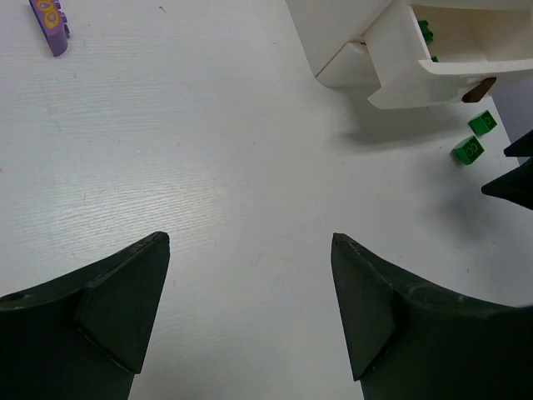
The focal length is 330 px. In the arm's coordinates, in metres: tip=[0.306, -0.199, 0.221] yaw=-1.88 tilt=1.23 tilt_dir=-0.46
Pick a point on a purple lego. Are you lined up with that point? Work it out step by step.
Purple lego: at (58, 17)
Where the gripper would land if it went straight down: (175, 277)
Offset right in the image ≈ -0.139 m
Offset up in the image ≈ 0.240 m
Image right, in the arm's axes = (cos(yaw), sin(yaw)) = (cos(-1.88), sin(-1.88)) = (-0.304, -0.953)
Image up, in the arm's axes = (-sin(yaw), cos(yaw)) = (0.953, -0.304)
Move = offset right × image right + offset up × image up = -0.139 × (-0.304, -0.953) + 0.240 × (0.953, -0.304) = (0.271, 0.060) m
Target = tip + move = (0.306, -0.199) + (0.271, 0.060) = (0.577, -0.139) m
Length of the move = √(0.271² + 0.060²) = 0.278 m
Lined up (within 0.02 m)? 0.278 ≥ 0.02, so no
